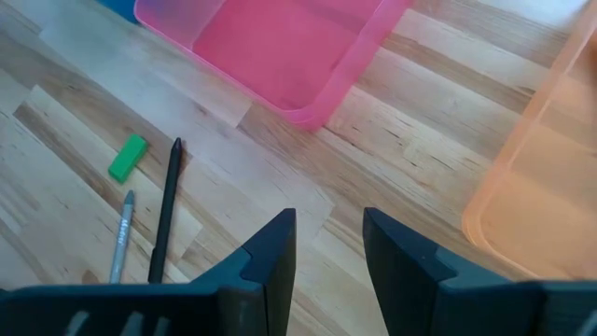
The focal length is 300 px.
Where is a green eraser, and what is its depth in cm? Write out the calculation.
Location: (128, 158)
Edges: (115, 178), (141, 137)
Size in the image = sqrt((141 - 115)^2 + (178 - 137)^2) = 49 px
Physical size ≈ 4.7 cm
Distance = focal length * physical size / size in the image = 300 * 4.7 / 49 = 28.8 cm
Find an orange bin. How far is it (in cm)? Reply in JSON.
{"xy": [546, 177], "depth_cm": 22.4}
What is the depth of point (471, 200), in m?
0.23
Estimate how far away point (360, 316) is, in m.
0.23
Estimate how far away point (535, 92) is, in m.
0.24
